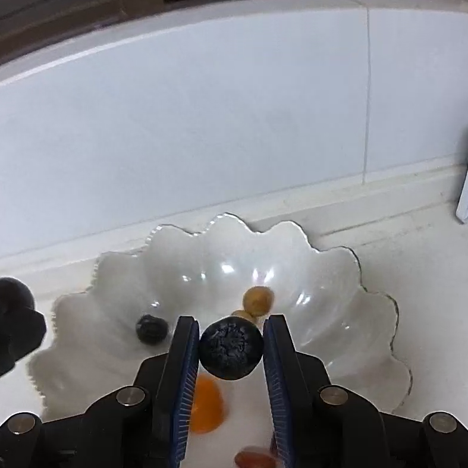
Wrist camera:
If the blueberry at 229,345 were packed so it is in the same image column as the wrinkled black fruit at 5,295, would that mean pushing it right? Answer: no
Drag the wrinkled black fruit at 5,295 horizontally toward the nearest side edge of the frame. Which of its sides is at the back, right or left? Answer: right
